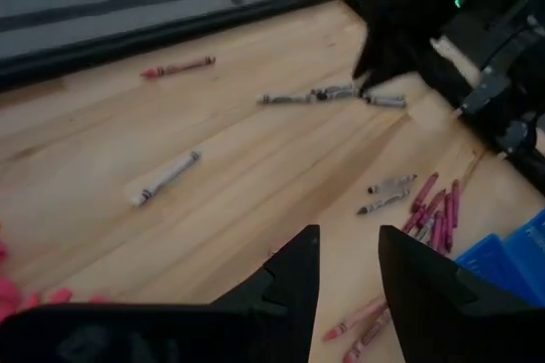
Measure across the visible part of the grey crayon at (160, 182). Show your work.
True span ≈ 7.9 cm
Edges: (134, 204), (199, 152)
Apparent span = sqrt((199 - 134)^2 + (204 - 152)^2) = 83 px
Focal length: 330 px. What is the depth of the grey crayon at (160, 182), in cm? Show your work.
Depth = focal length * true span / apparent span = 330 * 7.9 / 83 = 31.4 cm
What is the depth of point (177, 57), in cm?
39.3
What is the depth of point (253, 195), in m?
0.348
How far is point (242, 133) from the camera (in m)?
0.380
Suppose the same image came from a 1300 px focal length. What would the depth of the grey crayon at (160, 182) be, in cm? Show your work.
Depth = focal length * true span / apparent span = 1300 * 7.9 / 83 = 123.7 cm
